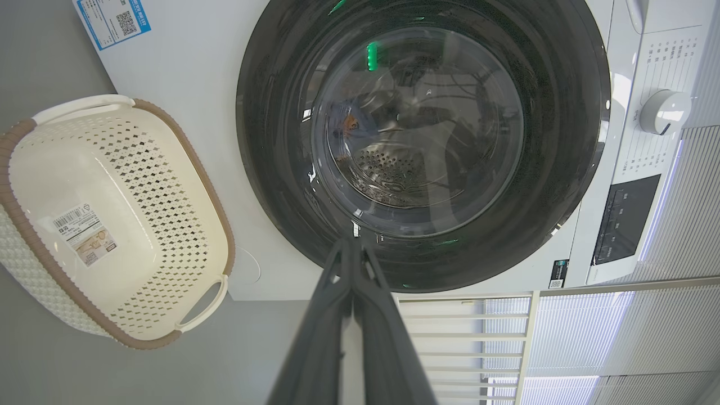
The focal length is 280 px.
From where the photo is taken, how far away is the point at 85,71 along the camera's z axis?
15.01 inches

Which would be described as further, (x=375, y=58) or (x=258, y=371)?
(x=258, y=371)

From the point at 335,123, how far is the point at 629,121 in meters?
0.37

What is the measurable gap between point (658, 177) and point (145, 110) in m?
0.68

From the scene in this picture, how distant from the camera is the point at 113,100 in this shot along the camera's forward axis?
11.31 inches

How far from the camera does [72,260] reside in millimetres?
344

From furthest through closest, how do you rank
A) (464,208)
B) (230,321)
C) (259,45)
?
(230,321) > (464,208) > (259,45)

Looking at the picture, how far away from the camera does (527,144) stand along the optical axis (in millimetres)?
345

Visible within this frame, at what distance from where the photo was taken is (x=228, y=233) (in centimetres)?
45.4

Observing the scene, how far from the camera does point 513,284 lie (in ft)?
1.48

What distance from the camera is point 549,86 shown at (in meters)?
0.29

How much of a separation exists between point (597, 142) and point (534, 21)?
150 millimetres

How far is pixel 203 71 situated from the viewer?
1.209ft

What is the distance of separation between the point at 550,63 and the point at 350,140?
0.840ft

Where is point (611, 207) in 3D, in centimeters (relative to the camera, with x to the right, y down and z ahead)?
(35.8, 1.5, 36.9)

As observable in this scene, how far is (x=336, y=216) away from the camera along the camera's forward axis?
0.43 meters

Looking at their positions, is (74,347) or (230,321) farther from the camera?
(230,321)

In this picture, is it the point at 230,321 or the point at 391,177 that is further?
the point at 230,321

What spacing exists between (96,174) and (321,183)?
327mm

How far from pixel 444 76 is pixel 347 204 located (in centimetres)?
23.4

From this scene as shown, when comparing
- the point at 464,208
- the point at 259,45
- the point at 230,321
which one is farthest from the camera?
the point at 230,321

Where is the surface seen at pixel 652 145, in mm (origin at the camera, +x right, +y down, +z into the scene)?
(372, -64, 323)

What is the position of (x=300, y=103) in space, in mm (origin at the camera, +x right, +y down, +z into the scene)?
(-73, -122, 357)
